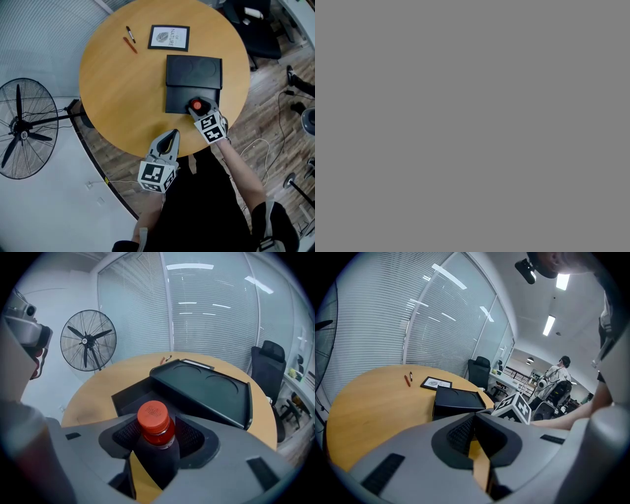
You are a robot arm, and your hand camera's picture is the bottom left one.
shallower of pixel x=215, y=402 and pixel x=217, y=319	pixel x=215, y=402
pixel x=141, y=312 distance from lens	69.7 centimetres
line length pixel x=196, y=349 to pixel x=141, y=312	76.9 centimetres
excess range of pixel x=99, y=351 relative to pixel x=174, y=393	63.0 centimetres
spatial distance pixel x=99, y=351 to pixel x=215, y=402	116.3 centimetres
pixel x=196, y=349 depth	75.8 centimetres
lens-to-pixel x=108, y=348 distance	81.7 centimetres
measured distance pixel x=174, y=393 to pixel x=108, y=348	103.0 centimetres
